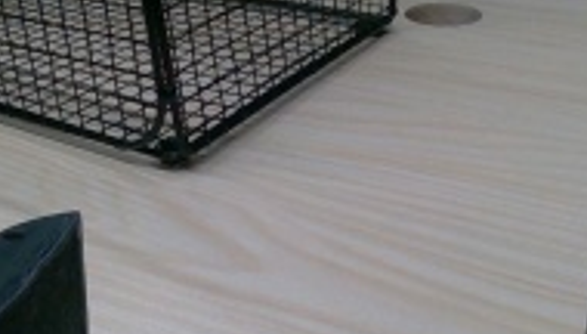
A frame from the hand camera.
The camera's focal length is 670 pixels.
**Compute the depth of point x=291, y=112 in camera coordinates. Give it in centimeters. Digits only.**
32.9

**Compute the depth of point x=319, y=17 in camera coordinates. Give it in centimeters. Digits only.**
43.9

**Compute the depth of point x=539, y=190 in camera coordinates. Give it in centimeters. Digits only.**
26.1

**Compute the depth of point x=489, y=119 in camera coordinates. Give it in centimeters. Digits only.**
31.4

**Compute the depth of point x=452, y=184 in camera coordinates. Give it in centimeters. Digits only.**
26.8

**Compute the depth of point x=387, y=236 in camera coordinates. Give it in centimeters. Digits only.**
23.8

